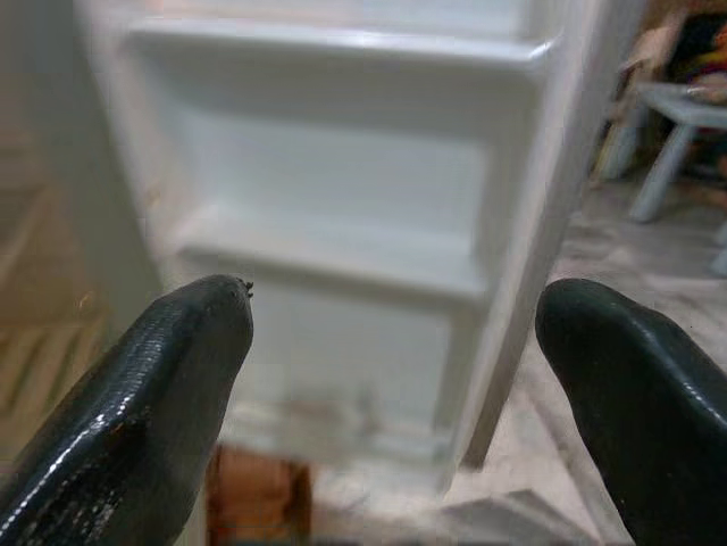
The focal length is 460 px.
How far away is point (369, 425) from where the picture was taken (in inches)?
23.77

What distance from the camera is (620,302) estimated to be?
0.08 meters

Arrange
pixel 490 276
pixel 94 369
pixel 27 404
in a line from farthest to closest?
pixel 27 404
pixel 490 276
pixel 94 369

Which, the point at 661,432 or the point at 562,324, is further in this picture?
the point at 562,324

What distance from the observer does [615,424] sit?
7.8 cm

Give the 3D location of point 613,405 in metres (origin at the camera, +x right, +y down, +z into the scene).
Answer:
(0.041, 0.022, 0.078)

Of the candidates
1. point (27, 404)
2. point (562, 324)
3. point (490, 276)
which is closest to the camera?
point (562, 324)

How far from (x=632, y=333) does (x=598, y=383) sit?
0.044 feet

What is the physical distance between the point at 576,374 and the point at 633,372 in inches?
0.66

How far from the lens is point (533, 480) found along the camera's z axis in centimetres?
95.0

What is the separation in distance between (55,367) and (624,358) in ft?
2.07

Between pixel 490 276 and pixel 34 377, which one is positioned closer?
pixel 490 276

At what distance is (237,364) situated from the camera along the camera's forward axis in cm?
9.7

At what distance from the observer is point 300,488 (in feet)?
2.87

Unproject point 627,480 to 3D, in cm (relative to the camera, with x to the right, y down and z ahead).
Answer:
(4.2, 3.4, 7.5)

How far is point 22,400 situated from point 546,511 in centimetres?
89.6

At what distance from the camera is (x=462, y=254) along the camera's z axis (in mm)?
430

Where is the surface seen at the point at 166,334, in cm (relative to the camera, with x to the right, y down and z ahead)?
(-2.9, 0.9, 6.8)

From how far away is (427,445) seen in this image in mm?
583

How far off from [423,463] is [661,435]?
0.57m

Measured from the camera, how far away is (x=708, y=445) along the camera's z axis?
0.06m

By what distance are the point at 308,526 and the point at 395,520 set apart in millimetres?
167

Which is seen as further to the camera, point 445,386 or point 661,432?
point 445,386
